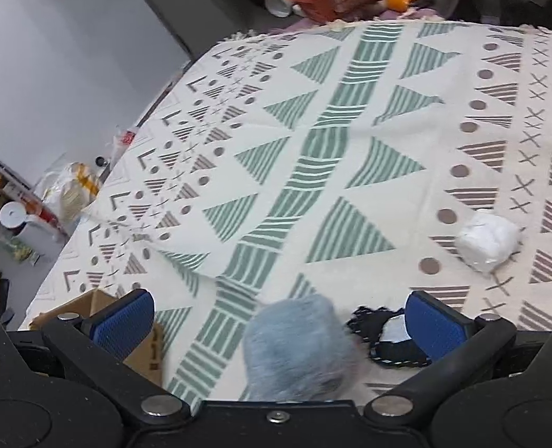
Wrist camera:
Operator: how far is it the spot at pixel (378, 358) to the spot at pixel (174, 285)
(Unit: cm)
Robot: 25.6 centimetres
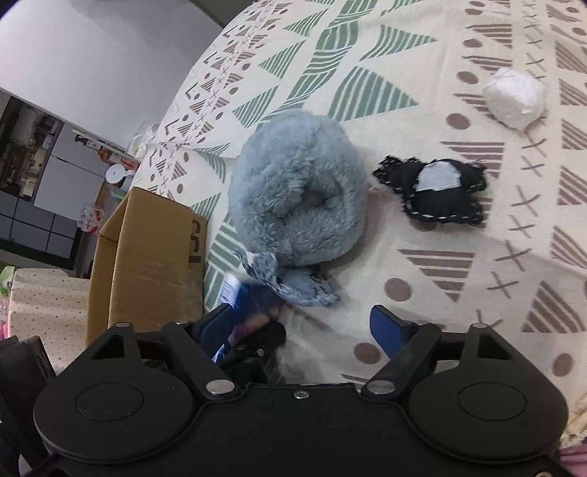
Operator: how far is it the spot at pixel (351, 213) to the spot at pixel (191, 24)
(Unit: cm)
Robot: 162.5 centimetres
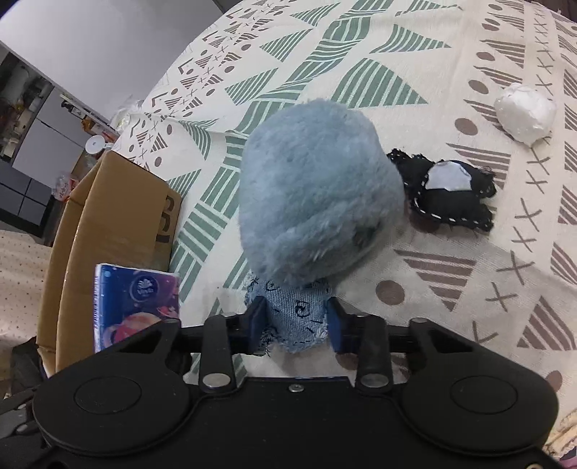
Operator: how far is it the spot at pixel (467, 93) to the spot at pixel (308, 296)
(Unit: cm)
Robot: 18.5 centimetres
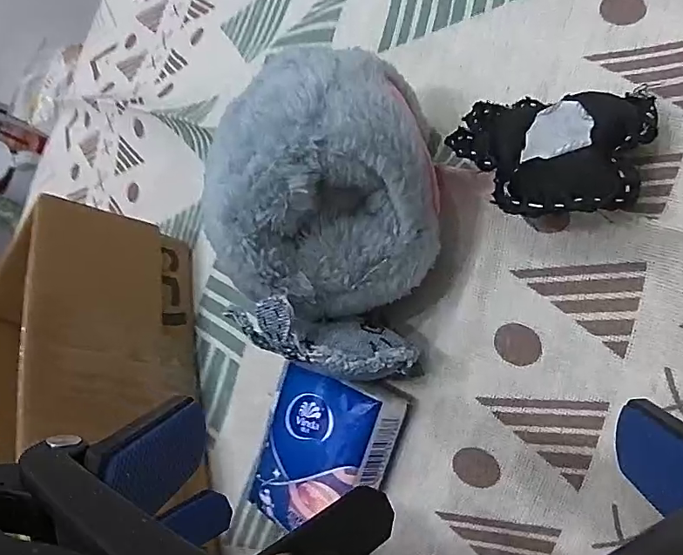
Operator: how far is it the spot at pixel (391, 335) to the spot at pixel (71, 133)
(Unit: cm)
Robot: 44.8 centimetres
